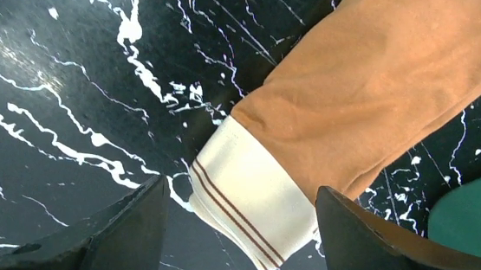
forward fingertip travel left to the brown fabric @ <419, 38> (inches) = 2
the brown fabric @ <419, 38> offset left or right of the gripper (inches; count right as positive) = 3
